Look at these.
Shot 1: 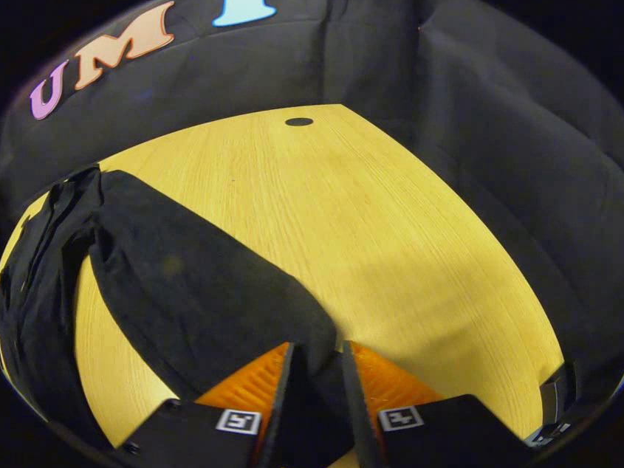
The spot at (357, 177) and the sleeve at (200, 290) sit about 216 mm from each other.
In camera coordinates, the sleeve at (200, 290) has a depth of 166 mm.
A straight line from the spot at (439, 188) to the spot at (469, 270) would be 129 mm long.
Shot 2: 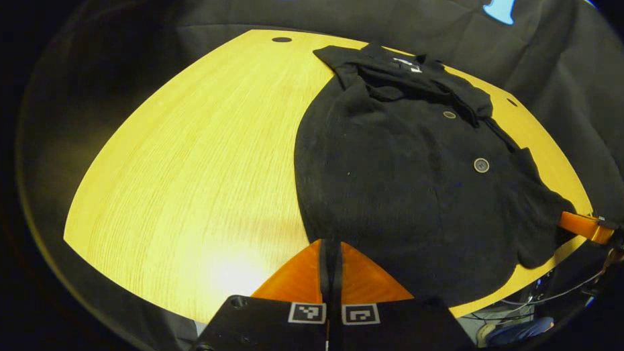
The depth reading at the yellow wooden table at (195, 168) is 176 mm.
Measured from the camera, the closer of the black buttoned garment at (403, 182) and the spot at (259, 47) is the black buttoned garment at (403, 182).
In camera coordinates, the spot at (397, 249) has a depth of 149 mm.
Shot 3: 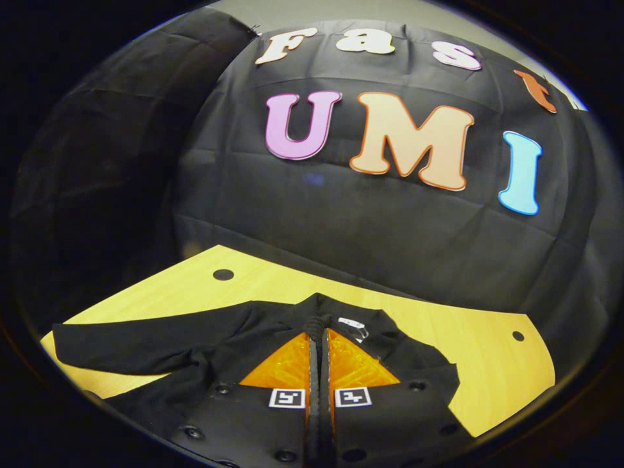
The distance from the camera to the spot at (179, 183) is 929 mm.
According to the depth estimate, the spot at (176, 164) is 837 mm from the camera.
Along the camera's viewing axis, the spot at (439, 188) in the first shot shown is 262 mm out.
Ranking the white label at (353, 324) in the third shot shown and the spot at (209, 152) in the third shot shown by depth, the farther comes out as the spot at (209, 152) in the third shot shown.
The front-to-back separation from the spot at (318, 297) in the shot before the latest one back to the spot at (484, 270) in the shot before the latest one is 44 mm.
